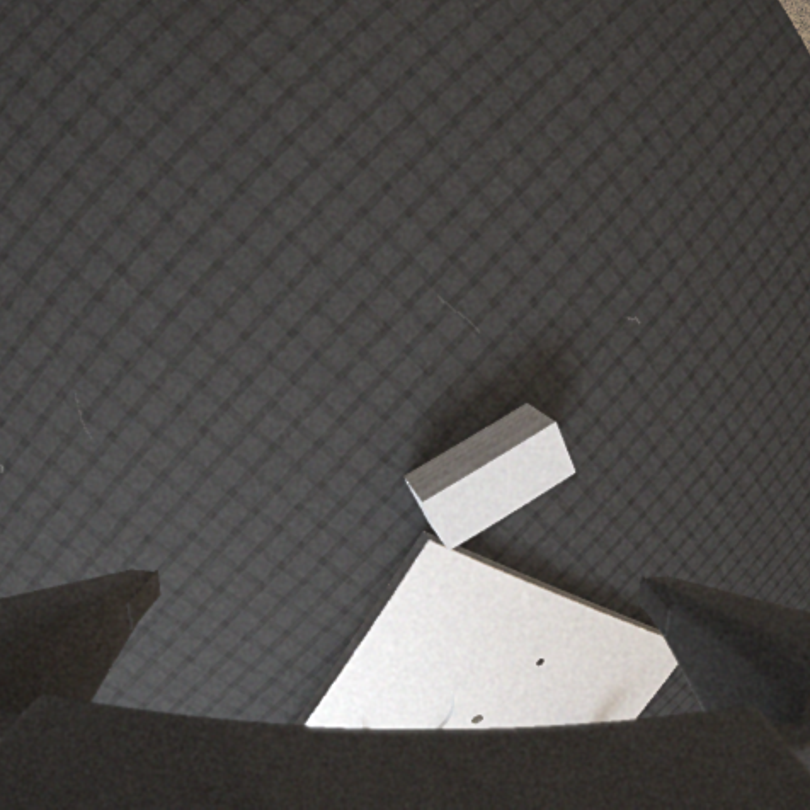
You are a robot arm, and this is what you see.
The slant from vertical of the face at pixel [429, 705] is 90 deg.
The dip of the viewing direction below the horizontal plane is 66 deg.
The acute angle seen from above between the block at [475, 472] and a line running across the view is 26 deg.
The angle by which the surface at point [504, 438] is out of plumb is 0 deg.
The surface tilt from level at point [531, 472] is 0 deg.
